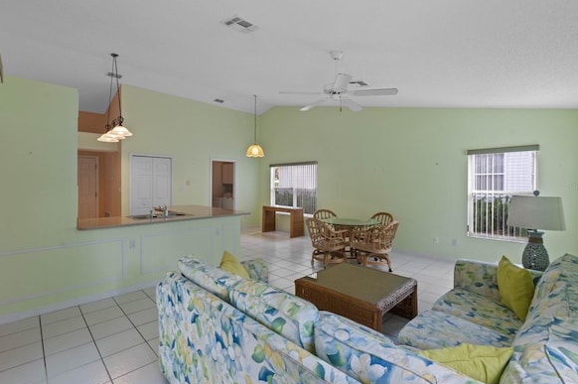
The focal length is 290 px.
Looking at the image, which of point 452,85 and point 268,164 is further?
point 268,164

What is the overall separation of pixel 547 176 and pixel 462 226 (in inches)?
54.8

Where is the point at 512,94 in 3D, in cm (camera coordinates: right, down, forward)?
(283, -123, 368)

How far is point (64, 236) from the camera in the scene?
10.3 feet

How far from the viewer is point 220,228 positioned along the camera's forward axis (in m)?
4.51

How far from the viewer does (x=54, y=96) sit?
2962 mm

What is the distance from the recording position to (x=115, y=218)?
153 inches

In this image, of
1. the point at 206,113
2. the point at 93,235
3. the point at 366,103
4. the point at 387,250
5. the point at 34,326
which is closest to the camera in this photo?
the point at 34,326

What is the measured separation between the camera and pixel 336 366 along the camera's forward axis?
1056 mm

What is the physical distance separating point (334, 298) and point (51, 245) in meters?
2.96

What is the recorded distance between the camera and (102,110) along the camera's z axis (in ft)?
24.6

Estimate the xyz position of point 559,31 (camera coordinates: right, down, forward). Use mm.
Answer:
(1928, -1148, 2070)

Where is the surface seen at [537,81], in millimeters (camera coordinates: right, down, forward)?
(2636, -1171, 3086)

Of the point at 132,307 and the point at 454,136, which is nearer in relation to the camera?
the point at 132,307

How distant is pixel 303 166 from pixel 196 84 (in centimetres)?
322

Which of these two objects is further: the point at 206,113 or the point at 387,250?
the point at 206,113

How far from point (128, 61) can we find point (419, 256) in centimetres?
605

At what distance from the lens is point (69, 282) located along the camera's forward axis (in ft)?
10.4

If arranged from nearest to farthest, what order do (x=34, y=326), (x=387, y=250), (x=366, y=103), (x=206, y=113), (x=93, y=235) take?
(x=34, y=326) → (x=93, y=235) → (x=387, y=250) → (x=366, y=103) → (x=206, y=113)

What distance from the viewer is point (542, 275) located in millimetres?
2095

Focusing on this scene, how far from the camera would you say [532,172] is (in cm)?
437

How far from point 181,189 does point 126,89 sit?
8.23 ft

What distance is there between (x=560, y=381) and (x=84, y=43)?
5231 mm
